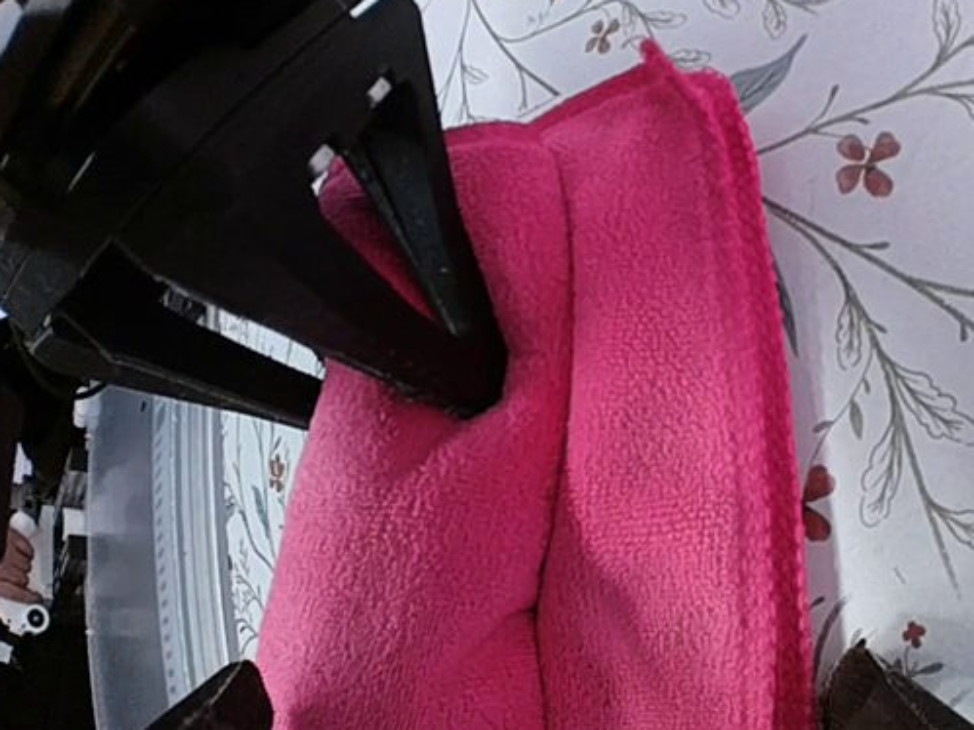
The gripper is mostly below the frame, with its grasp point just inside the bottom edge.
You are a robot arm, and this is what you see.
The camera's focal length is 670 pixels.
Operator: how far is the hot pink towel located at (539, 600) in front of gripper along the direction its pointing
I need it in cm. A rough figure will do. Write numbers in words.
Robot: three centimetres
